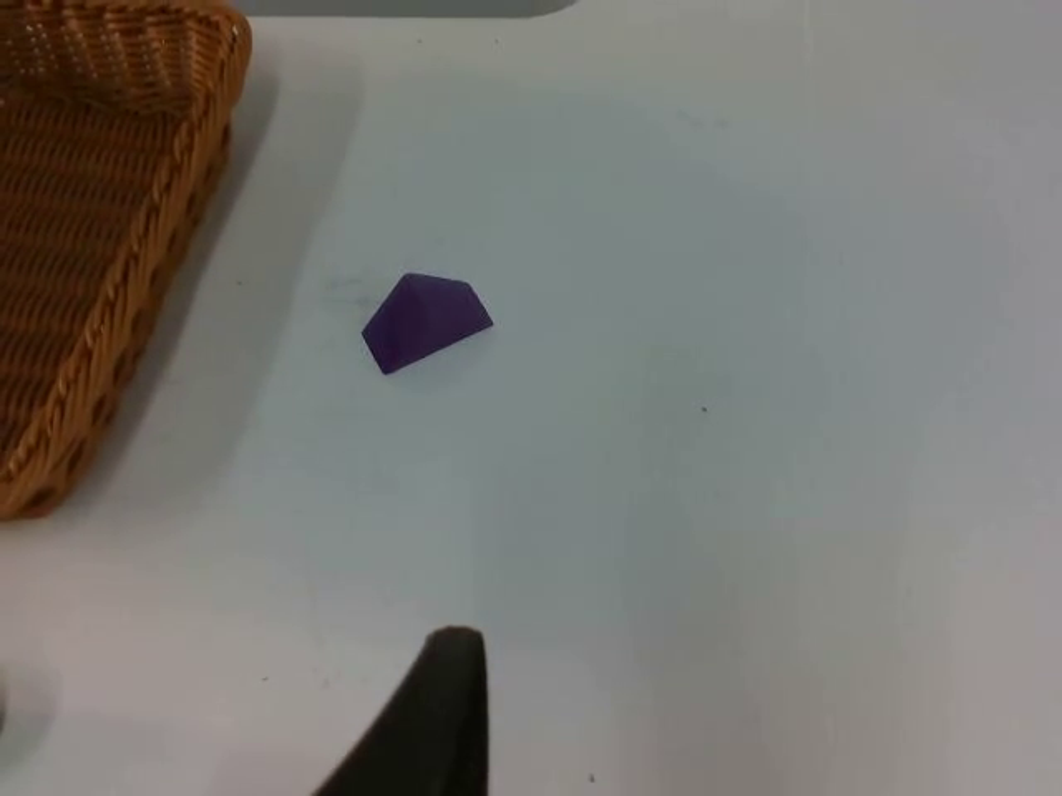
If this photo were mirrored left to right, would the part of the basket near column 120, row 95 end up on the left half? no
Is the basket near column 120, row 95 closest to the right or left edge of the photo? left
